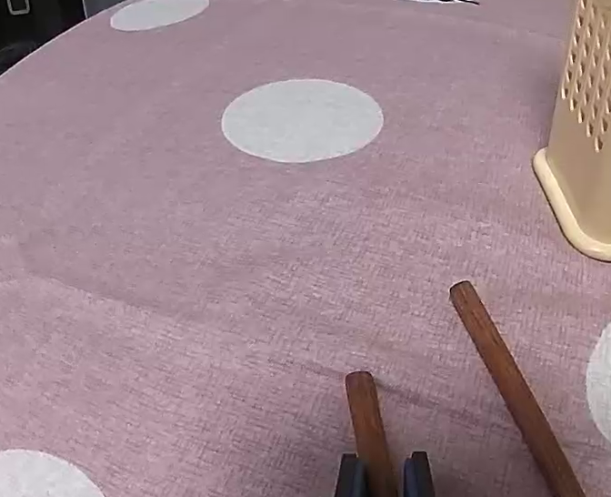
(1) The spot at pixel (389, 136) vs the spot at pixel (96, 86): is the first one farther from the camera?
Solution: No.
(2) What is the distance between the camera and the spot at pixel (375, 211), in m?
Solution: 0.191
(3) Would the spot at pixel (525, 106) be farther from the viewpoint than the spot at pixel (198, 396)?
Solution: Yes.
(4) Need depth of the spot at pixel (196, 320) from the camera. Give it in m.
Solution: 0.161
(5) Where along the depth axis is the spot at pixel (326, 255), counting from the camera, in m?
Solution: 0.177
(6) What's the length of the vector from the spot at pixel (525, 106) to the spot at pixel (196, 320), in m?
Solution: 0.179
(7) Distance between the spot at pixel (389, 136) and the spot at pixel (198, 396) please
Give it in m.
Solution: 0.133
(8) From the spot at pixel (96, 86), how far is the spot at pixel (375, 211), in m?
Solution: 0.182
